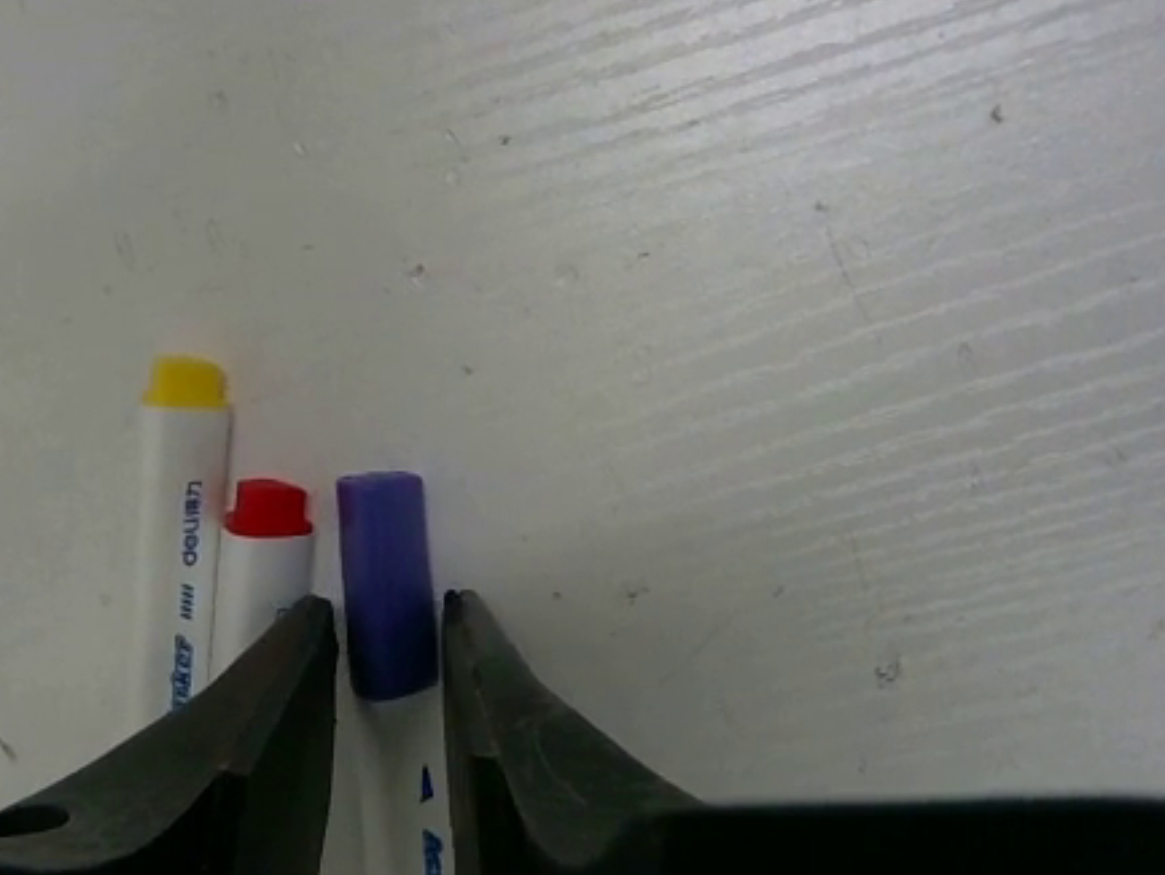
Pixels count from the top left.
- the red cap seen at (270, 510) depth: 15 centimetres
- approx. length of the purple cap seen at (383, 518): 3 centimetres
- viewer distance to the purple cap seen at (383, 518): 15 centimetres
